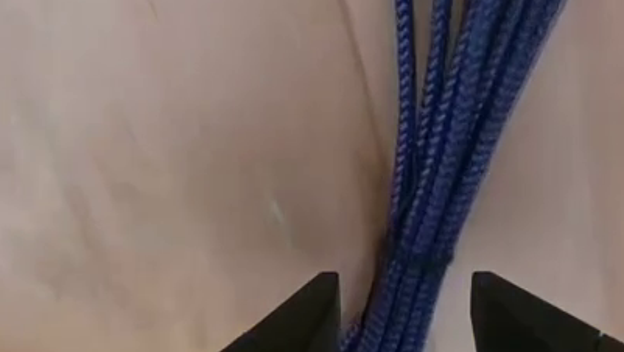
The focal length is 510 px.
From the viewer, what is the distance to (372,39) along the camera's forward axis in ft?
0.353

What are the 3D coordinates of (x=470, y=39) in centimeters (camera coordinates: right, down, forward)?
(3.3, -2.8, 10.3)

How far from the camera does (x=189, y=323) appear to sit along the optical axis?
4.93 inches

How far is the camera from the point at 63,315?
4.90 inches

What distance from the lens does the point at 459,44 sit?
0.105 meters

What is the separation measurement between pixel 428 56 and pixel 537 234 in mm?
52

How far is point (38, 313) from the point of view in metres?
0.124

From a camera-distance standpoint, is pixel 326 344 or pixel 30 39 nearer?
pixel 326 344

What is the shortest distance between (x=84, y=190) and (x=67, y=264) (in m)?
0.019

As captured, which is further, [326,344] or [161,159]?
[161,159]

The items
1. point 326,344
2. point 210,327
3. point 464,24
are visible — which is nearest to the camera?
point 326,344

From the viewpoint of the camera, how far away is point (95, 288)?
0.402ft

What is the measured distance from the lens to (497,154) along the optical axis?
11.4cm

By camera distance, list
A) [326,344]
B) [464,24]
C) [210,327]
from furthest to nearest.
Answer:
1. [210,327]
2. [464,24]
3. [326,344]

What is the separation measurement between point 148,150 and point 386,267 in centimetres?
5.9

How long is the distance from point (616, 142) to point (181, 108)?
0.100 meters

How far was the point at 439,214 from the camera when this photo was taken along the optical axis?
0.366 ft

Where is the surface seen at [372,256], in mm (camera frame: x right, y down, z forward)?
(15, 20, 121)

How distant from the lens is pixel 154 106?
0.112 m

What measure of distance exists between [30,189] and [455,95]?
95 mm

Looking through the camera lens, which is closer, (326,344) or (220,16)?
(326,344)

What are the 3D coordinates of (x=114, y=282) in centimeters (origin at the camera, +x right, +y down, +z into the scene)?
(-4.6, 2.5, 12.2)

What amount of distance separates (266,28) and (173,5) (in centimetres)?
1.9
